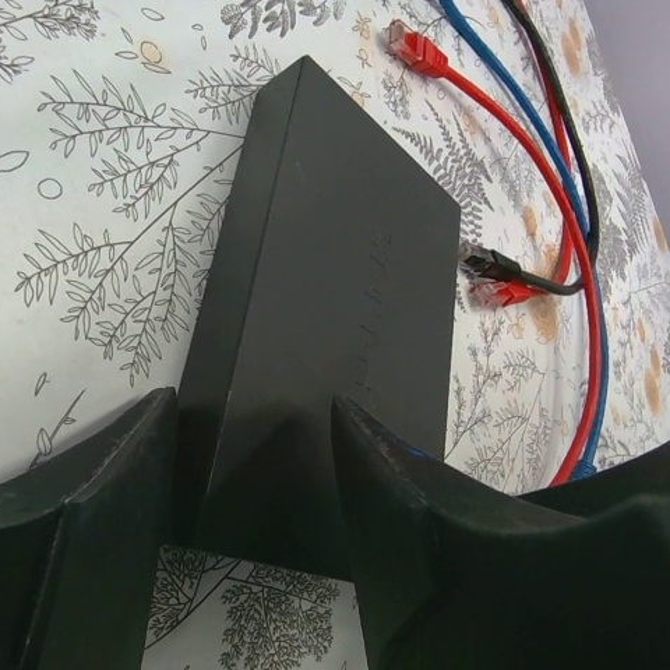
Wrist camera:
Which direction should the gripper move sideways to line up with the fern-print cloth seen at [32, 154]?
left
To end up at the fern-print cloth seen at [32, 154], should the red plug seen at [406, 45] be nudged left or right?
left
If a person carried the fern-print cloth seen at [32, 154] to the red plug, would they be moving it farther from the camera or closer to the camera?
farther
